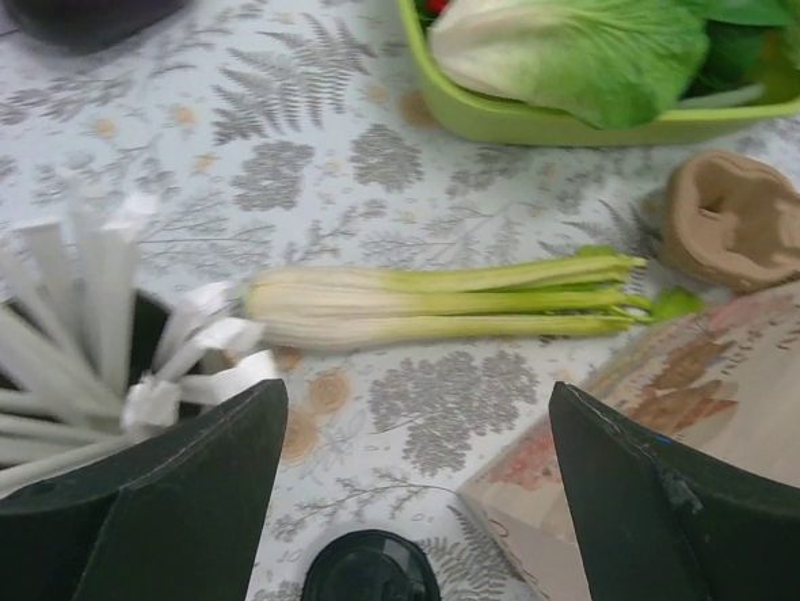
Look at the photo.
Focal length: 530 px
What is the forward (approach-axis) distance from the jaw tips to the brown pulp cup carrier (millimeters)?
273 mm
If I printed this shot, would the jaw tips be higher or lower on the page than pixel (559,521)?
higher
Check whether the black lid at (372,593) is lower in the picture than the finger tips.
yes
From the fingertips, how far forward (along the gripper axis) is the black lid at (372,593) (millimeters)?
9 mm
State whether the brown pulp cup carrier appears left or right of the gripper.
right
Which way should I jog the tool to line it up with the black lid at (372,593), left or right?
left
